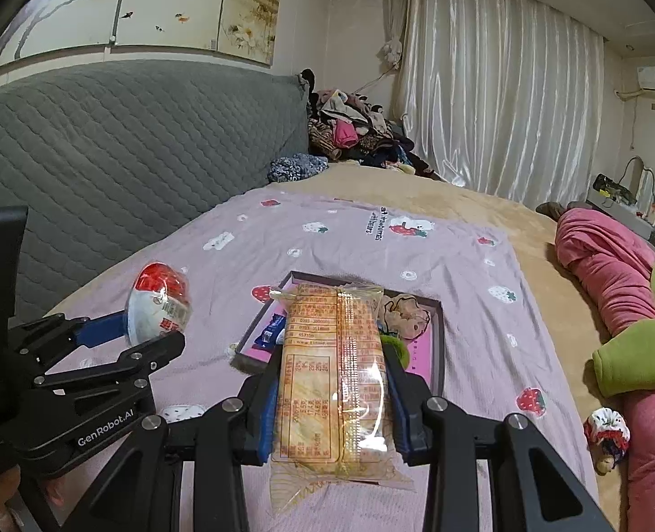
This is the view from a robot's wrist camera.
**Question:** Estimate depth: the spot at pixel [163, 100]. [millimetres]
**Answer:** Roughly 661 mm.

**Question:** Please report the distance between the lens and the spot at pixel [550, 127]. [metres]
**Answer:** Roughly 1.779 m.

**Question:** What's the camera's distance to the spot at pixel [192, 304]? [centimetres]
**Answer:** Roughly 49.0 cm.

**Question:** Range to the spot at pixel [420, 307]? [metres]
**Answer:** Roughly 0.479 m.

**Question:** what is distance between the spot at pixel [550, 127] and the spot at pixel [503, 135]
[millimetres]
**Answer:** Roughly 585 mm.

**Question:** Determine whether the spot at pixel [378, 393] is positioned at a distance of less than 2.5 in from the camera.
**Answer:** No.

